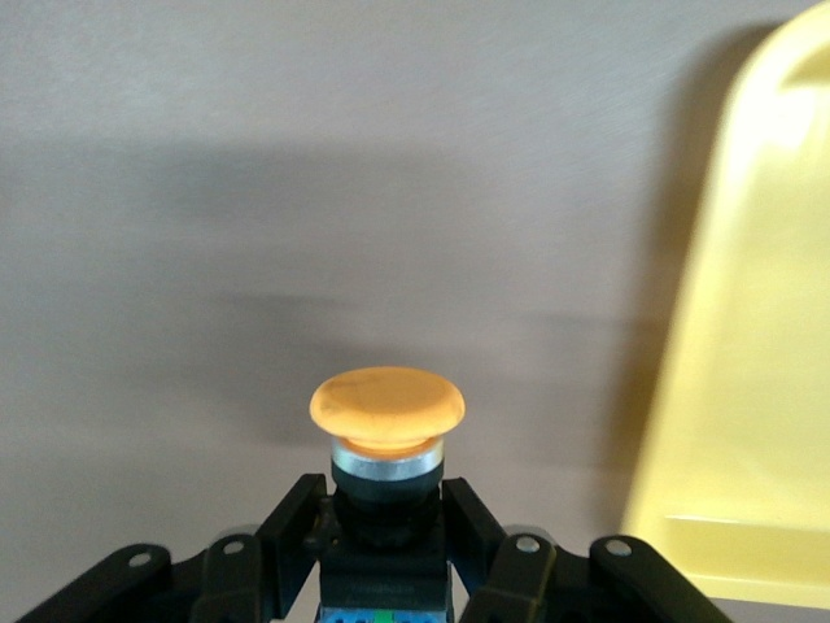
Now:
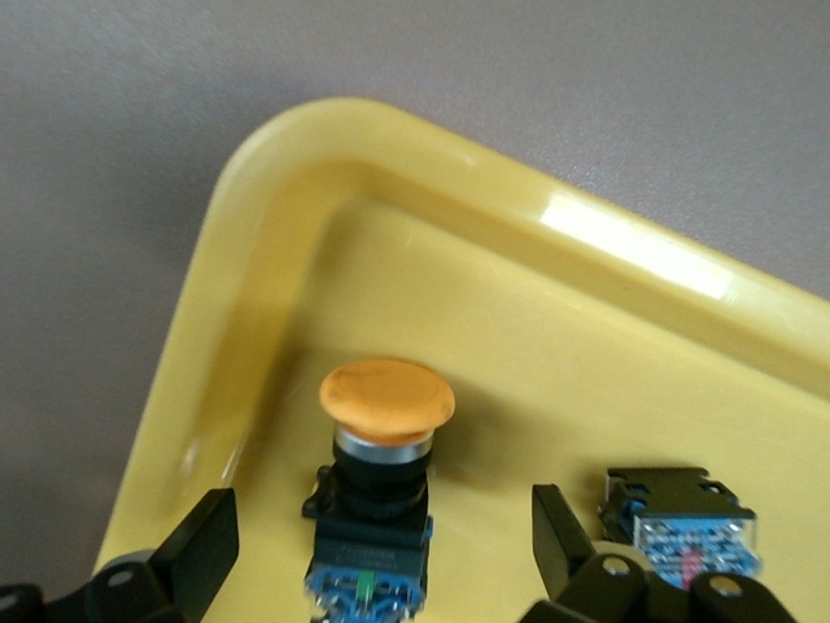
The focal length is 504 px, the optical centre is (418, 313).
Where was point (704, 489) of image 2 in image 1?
out of view
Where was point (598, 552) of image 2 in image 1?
on the gripper
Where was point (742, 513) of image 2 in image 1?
out of view
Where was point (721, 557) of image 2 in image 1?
out of view
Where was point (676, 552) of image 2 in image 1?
out of view
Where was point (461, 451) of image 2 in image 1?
out of view
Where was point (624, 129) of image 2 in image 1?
out of view
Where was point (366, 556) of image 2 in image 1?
moved
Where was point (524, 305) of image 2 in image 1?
out of view
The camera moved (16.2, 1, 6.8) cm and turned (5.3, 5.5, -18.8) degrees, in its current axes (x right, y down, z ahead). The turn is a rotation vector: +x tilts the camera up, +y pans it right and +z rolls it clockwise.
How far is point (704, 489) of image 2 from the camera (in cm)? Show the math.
In image 1: out of view, so can't triangulate
Estimated depth ≈ 15.3 cm
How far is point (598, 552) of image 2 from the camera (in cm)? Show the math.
In image 1: it moves with the camera, so can't triangulate
Estimated depth ≈ 11.4 cm
